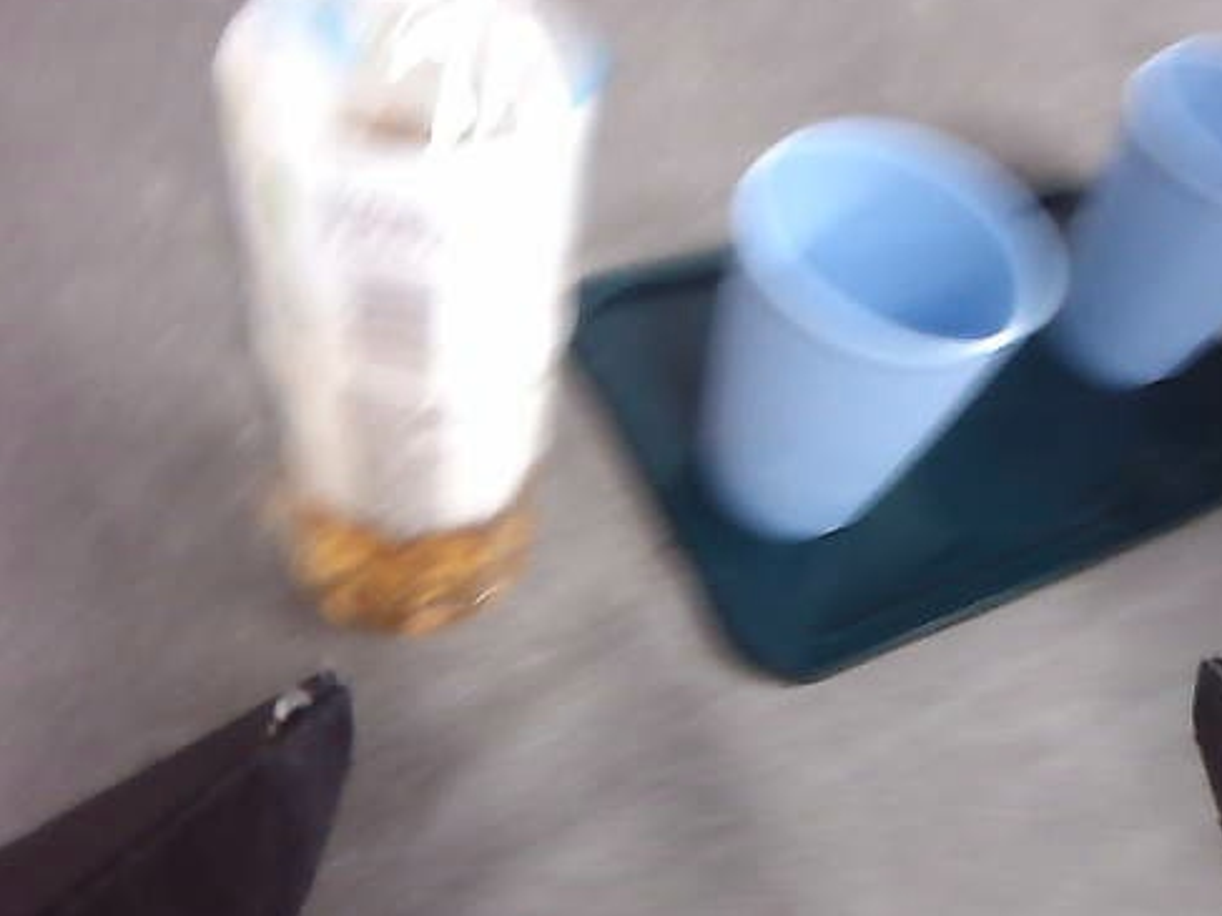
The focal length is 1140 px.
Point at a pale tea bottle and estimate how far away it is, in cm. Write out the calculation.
Position in the image: (410, 324)
Endpoints: (239, 227), (578, 227)
Span in pixels = 578 - 239 = 339 px
Real span ≈ 6.2 cm
Distance from the camera = focal length * real span / span in pixels = 1140 * 6.2 / 339 = 20.8 cm
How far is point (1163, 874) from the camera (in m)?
0.33
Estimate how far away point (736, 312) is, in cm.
29.8
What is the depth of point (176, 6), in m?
0.43
